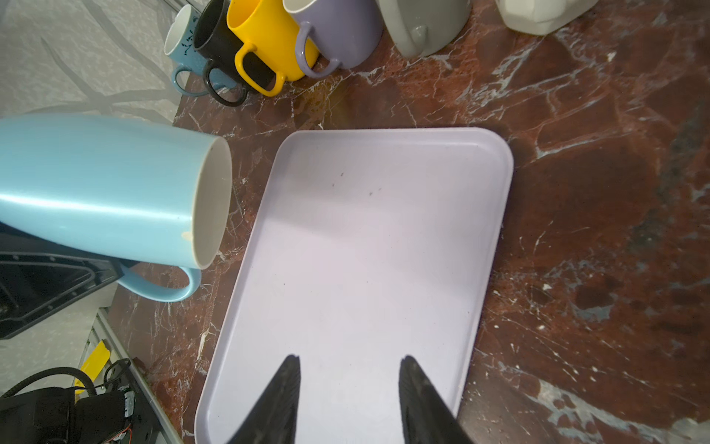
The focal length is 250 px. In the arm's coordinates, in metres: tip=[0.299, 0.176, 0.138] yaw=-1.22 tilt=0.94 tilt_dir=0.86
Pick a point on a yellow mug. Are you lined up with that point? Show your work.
Yellow mug: at (260, 20)
Spot straight below the gripper: (432, 336)
Error right in the picture ≈ -0.132 m
Error up in the picture ≈ 0.310 m
Picture right, in the arm's axes = (cos(yaw), sin(yaw)) = (cos(-1.22), sin(-1.22)) = (0.344, -0.939)
Picture up, in the arm's axes = (-sin(yaw), cos(yaw)) = (0.939, 0.344)
Move = error right × picture right + error up × picture up = -0.132 × (0.344, -0.939) + 0.310 × (0.939, 0.344) = (0.246, 0.231) m
Goal = tip + move = (0.299, 0.176) + (0.246, 0.231) = (0.545, 0.407) m
Length of the move = √(0.246² + 0.231²) = 0.337 m
Lined up (within 0.02 m)? 0.337 ≥ 0.02, so no
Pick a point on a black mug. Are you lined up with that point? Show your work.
Black mug: at (218, 43)
Spot straight below the gripper: (432, 336)
Error right in the picture ≈ -0.228 m
Error up in the picture ≈ 0.348 m
Picture right, in the arm's axes = (cos(yaw), sin(yaw)) = (cos(-1.22), sin(-1.22)) = (0.344, -0.939)
Picture up, in the arm's axes = (-sin(yaw), cos(yaw)) = (0.939, 0.344)
Move = error right × picture right + error up × picture up = -0.228 × (0.344, -0.939) + 0.348 × (0.939, 0.344) = (0.248, 0.334) m
Goal = tip + move = (0.299, 0.176) + (0.248, 0.334) = (0.547, 0.510) m
Length of the move = √(0.248² + 0.334²) = 0.416 m
Lined up (within 0.02 m)? 0.416 ≥ 0.02, so no
